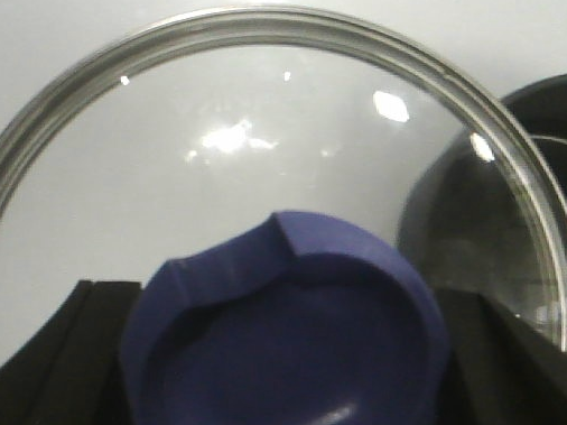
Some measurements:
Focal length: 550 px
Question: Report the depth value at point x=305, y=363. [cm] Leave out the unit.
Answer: 9.1

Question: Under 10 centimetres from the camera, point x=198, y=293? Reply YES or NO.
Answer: YES

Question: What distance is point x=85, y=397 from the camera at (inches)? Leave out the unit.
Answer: 3.2

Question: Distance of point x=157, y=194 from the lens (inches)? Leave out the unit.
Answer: 12.5

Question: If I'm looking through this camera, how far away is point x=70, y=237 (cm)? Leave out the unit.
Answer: 30.9

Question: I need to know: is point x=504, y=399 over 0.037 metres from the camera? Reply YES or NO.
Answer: YES

